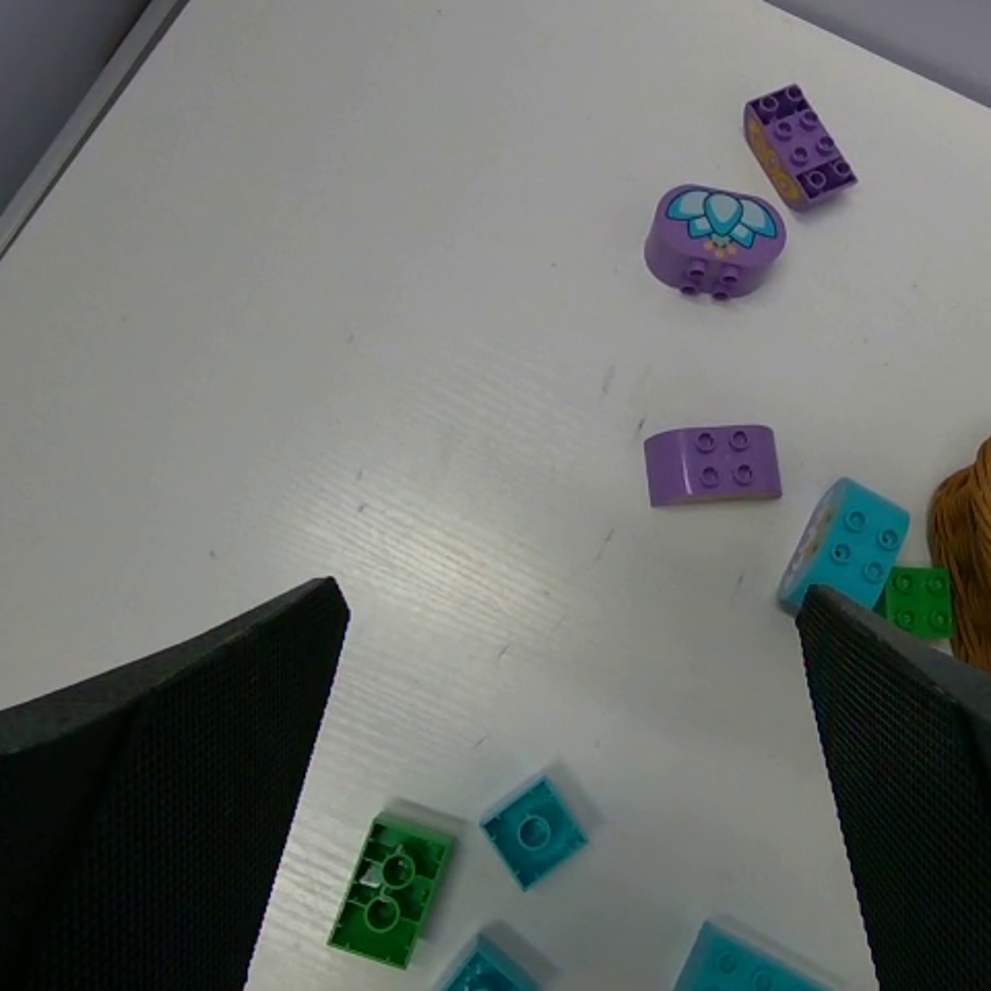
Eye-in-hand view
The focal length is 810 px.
To end up at the purple brick located at 696,463, should the green lego located at 403,857 be nudged left or right?
right
To reach the purple brick located at 696,463, which vertical direction in the picture must the green lego located at 403,857 travel?
up
